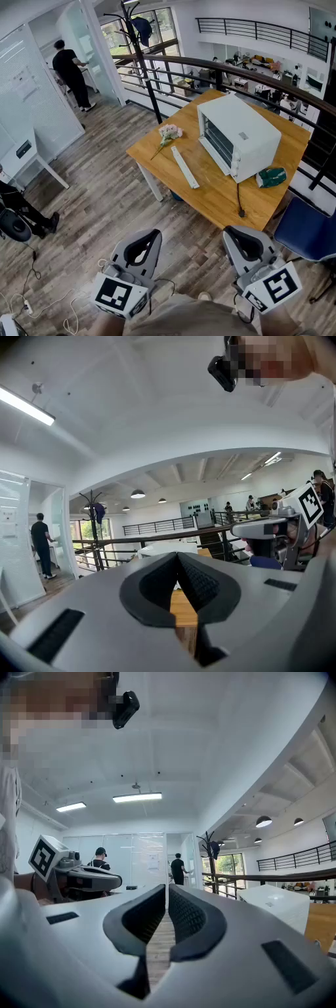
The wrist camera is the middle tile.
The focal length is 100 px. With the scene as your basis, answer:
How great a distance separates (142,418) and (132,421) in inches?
10.11

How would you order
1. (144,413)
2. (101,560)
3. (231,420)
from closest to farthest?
1. (101,560)
2. (231,420)
3. (144,413)

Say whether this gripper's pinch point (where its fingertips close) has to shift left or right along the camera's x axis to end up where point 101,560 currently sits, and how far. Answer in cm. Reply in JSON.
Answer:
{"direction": "left", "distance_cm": 86.6}

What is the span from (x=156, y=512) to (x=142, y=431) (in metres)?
5.668

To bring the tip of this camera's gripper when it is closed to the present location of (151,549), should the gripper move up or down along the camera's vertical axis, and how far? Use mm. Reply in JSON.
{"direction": "down", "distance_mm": 309}

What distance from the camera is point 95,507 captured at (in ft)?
3.586

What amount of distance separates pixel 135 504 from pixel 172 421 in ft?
19.892

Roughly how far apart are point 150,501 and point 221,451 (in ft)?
19.041

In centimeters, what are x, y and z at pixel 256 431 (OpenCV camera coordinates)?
(154.3, -132.6, 112.2)

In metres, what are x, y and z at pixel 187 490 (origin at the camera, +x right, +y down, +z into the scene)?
(1.260, -0.887, 6.345)

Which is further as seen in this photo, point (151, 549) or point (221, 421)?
point (221, 421)

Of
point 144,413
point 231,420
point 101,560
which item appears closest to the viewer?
point 101,560

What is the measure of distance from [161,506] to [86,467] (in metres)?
5.231

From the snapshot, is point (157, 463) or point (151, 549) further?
point (157, 463)

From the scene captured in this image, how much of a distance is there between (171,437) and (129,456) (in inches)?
31.13

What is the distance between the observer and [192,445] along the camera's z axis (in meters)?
1.372

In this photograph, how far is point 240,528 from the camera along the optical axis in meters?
0.142

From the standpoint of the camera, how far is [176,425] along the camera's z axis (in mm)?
1446

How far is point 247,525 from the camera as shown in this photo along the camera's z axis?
13.6 cm

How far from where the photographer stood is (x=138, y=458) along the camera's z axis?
1.575 m

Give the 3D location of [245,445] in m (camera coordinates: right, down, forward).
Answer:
(1.236, -0.961, 1.179)

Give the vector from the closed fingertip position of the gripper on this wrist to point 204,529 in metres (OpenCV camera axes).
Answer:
(0.514, 0.324, 1.231)

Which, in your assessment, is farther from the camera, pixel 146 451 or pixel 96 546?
pixel 146 451

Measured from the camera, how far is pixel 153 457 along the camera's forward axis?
59.29 inches

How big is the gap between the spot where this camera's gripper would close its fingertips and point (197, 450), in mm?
1572

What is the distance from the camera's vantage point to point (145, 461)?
5.040ft

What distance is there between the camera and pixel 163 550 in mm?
680
